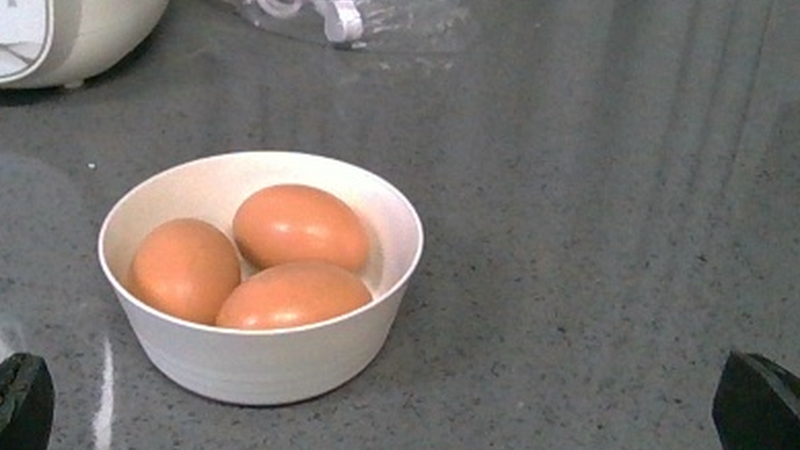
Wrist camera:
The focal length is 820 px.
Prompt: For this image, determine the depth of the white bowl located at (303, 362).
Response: roughly 27.0 centimeters

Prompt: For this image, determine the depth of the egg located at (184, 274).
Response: roughly 29.2 centimeters

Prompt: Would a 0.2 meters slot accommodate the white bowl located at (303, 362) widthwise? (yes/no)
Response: yes

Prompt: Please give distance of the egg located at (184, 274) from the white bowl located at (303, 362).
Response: roughly 5.5 centimeters

